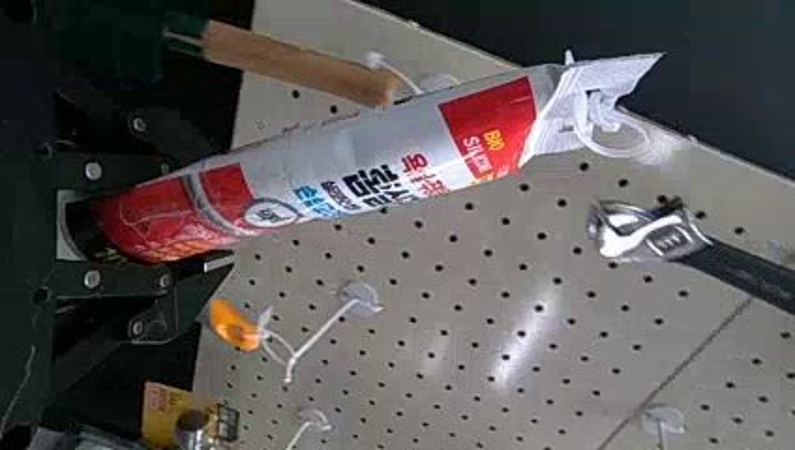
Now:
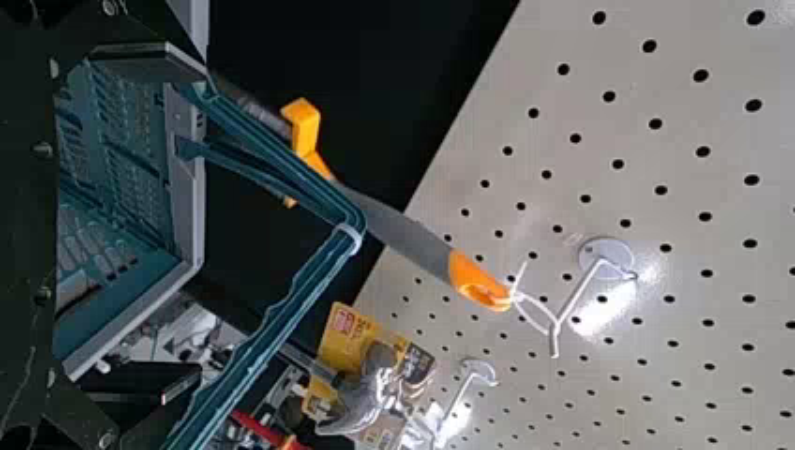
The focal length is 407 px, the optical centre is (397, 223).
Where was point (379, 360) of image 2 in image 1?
[190, 426]
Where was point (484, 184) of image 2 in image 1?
[258, 259]
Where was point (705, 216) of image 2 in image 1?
[405, 255]
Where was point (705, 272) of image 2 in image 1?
[422, 295]
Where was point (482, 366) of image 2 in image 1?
[311, 413]
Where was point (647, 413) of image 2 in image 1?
[440, 417]
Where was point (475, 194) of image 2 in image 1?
[252, 268]
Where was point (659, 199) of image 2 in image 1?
[372, 249]
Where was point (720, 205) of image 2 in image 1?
[408, 246]
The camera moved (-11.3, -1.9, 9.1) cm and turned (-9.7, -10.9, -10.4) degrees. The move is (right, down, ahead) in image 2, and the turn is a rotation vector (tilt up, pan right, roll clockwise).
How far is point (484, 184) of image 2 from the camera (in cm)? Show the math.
Same point in image 1: (258, 259)
Lens distortion: small
Corrected for the turn = (258, 259) rotated by (9.7, 10.9, 10.4) degrees = (342, 172)
Parallax in x = 342 - 484 = -142 px
Pixels from centre = 342 - 397 = -55 px
Depth = (focal length * move right - pixels from centre * move ahead) / parallax = (407 * (-11.3) - (-55) * 9.1) / (-142) = (-4599.1 - (-500.5)) / (-142) = -4098.6 / (-142) = 28.9 cm
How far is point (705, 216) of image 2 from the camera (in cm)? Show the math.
Same point in image 1: (405, 255)
Lens distortion: small
Corrected for the turn = (405, 255) rotated by (9.7, 10.9, 10.4) degrees = (484, 194)
Parallax in x = 484 - 705 = -221 px
Pixels from centre = 484 - 397 = 87 px
Depth = (focal length * move right - pixels from centre * move ahead) / parallax = (407 * (-11.3) - 87 * 9.1) / (-221) = (-4599.1 - 791.7) / (-221) = -5390.8 / (-221) = 24.4 cm
